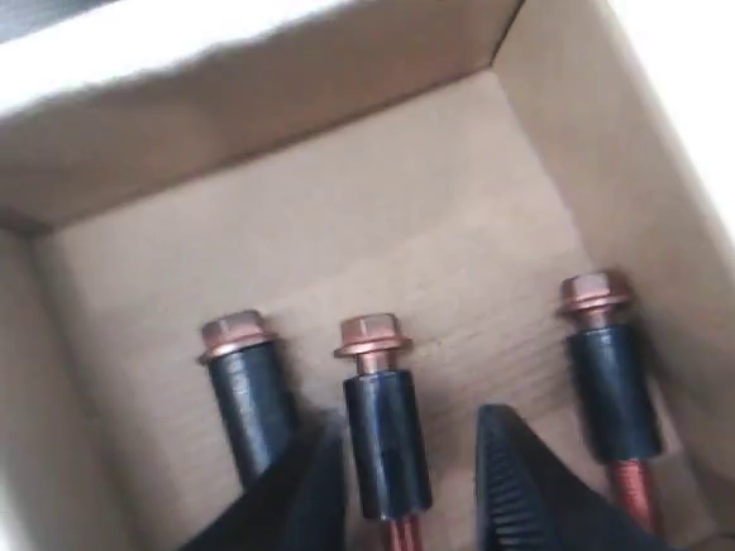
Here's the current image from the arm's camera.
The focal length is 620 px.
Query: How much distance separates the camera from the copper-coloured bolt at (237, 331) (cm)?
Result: 14.2 centimetres.
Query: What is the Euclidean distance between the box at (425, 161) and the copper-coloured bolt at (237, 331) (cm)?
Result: 7.1 centimetres.
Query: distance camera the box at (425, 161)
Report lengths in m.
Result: 0.174 metres.
